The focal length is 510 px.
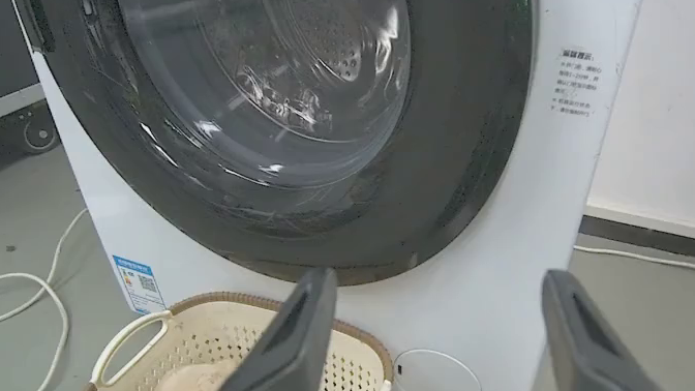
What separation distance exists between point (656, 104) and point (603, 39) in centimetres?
59.8

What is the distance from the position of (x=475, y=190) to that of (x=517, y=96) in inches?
3.22

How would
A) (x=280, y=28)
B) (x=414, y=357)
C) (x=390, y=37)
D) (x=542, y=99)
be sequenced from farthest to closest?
(x=414, y=357), (x=280, y=28), (x=390, y=37), (x=542, y=99)

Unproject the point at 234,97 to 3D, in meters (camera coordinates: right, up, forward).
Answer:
(-0.119, 0.104, 0.587)

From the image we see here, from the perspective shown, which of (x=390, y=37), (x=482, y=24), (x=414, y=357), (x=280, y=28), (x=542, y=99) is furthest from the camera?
(x=414, y=357)

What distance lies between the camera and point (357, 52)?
0.489 metres

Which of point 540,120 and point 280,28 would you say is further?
point 280,28

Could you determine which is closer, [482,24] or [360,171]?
[482,24]

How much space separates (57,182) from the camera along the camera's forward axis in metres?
1.280

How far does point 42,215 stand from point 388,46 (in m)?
0.970

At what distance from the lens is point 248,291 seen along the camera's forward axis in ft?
2.178

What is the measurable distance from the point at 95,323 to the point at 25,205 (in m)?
0.481

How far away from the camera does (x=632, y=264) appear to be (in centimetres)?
91.1

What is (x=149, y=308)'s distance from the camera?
0.793 metres

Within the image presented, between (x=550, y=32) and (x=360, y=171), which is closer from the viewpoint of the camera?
(x=550, y=32)

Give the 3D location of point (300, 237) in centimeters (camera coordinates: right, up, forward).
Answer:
(-4.5, -4.1, 51.3)

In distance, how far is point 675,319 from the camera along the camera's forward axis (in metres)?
0.777

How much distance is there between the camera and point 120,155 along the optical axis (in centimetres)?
58.5

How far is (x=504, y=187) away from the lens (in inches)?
16.91

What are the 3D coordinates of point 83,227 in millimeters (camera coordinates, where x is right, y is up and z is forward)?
(-523, -66, 1102)

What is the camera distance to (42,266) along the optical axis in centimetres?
99.5

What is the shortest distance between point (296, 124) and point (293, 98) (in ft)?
0.089

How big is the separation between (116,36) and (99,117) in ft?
0.275
